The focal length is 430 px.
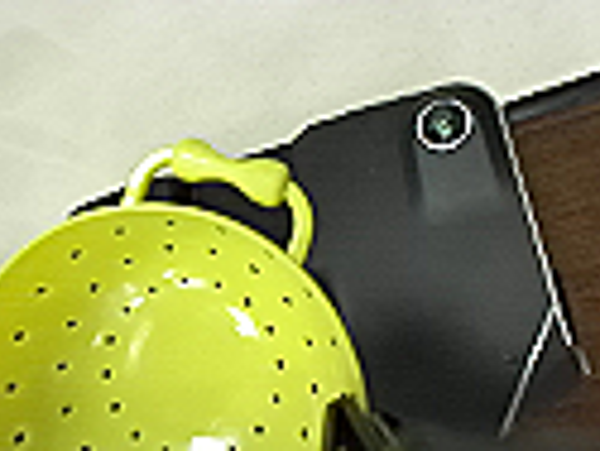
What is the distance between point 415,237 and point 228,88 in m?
0.577

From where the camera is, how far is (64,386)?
149mm

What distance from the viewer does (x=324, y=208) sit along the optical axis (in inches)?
18.70

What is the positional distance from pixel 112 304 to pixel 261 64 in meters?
0.757

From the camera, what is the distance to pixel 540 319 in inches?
14.37

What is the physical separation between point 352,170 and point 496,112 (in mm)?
152

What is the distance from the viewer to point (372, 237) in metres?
0.445

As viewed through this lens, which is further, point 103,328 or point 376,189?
point 376,189

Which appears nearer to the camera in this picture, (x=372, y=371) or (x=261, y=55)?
(x=372, y=371)

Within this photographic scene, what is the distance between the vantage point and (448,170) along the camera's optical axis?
43.1 cm

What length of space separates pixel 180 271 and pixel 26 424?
6.9 cm

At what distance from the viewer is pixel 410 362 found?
1.302 feet

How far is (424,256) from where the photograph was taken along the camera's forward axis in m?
0.419

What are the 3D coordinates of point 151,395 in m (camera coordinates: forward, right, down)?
(0.155, -0.053, 0.061)

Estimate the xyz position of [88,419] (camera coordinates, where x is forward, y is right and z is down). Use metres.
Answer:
(0.148, -0.073, 0.067)

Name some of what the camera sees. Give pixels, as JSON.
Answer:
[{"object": "loop handle", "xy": [242, 184]}, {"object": "yellow perforated bowl", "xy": [151, 343]}]

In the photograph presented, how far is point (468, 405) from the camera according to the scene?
1.195 feet

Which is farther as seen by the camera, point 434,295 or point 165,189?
point 165,189
